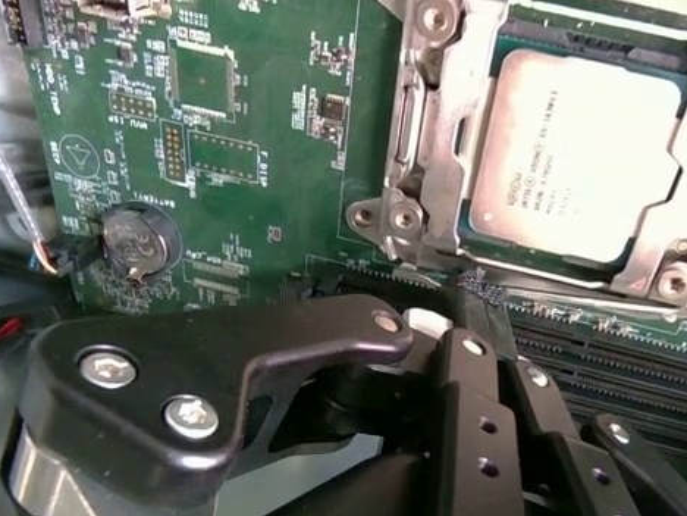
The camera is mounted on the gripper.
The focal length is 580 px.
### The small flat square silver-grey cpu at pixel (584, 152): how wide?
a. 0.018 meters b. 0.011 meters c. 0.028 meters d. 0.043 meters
d

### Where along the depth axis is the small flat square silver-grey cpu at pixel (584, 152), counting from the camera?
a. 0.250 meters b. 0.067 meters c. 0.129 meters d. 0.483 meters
c

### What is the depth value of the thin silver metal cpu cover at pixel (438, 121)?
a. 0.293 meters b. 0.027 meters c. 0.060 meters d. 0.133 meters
d

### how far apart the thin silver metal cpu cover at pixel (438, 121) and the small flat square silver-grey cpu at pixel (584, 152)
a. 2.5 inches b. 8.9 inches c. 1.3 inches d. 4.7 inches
c

